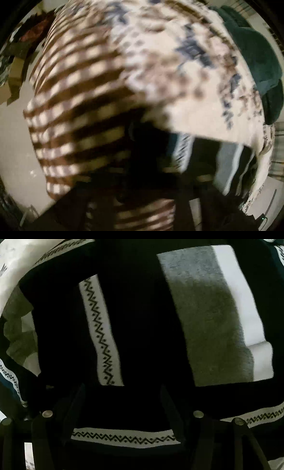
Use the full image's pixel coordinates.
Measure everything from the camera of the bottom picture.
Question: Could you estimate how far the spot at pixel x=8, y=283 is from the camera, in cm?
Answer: Depth: 19.3 centimetres.

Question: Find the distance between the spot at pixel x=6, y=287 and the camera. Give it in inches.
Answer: Estimated at 7.6 inches.

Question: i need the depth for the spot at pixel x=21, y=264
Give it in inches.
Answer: It's about 7.3 inches away.

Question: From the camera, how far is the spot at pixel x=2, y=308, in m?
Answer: I'd say 0.198 metres.

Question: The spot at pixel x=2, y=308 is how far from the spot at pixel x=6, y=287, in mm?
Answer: Best guess: 51 millimetres.

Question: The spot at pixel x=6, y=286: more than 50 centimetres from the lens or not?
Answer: no

